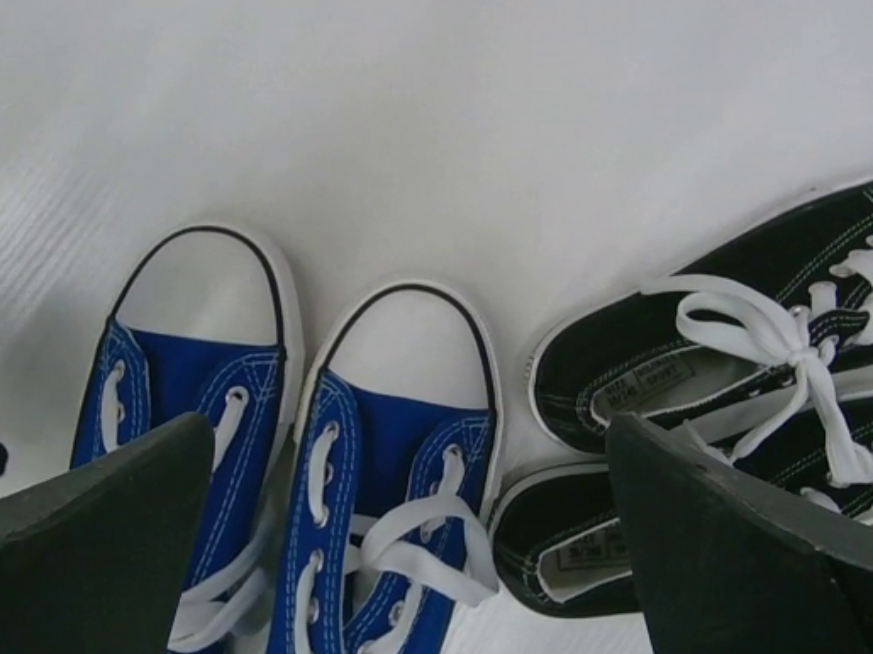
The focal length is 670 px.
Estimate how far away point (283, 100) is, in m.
0.324
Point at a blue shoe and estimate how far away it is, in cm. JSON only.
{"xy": [400, 409], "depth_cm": 26.9}
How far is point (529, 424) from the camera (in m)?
0.315
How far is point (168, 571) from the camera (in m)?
0.122
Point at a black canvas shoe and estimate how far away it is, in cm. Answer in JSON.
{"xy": [850, 282], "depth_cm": 26.4}
